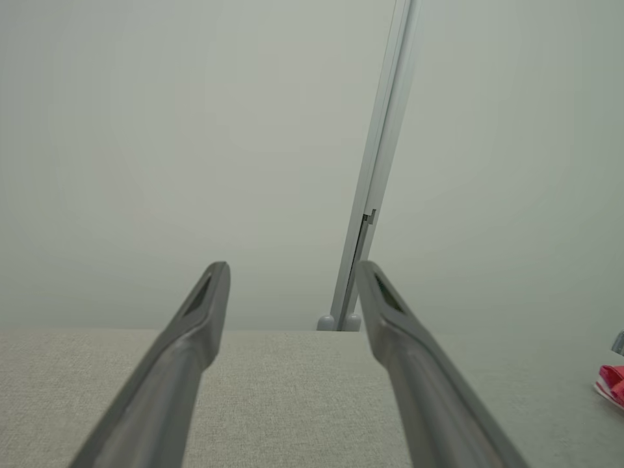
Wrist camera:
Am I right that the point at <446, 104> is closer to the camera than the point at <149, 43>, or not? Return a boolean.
false
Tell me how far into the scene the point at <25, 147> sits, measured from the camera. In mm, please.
470 millimeters
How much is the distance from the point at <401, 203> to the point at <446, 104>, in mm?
223 millimeters
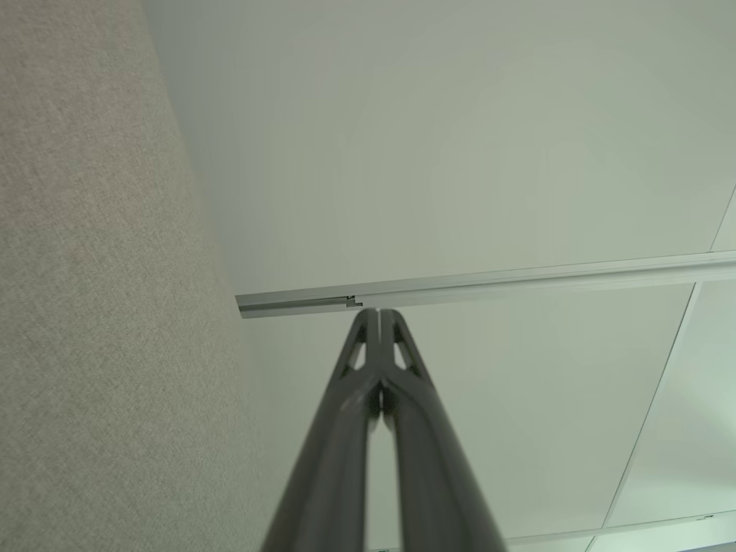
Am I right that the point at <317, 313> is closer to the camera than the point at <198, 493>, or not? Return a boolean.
false
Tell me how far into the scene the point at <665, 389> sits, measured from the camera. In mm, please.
790 millimeters
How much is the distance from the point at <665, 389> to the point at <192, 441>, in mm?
938 millimeters
